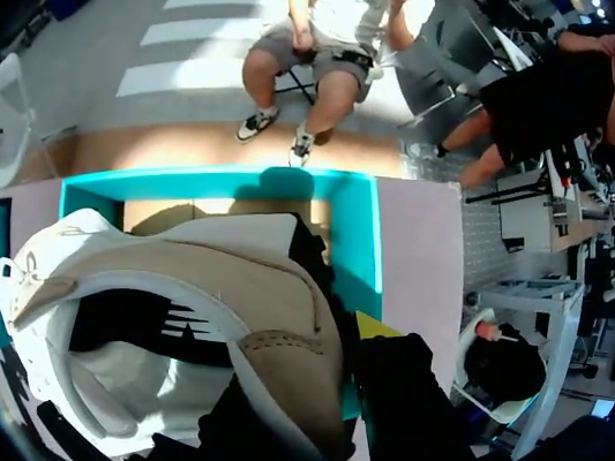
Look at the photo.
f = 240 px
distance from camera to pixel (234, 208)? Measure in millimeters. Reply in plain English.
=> Somewhere near 350 mm.
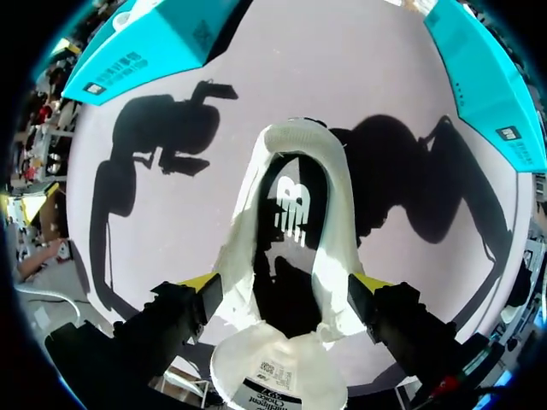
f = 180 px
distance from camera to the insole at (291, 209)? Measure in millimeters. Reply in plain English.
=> Somewhere near 156 mm.
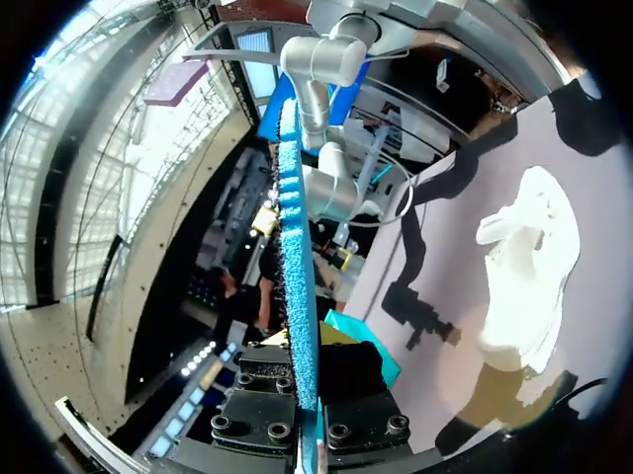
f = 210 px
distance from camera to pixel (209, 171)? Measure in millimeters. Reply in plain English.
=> Somewhere near 5057 mm.
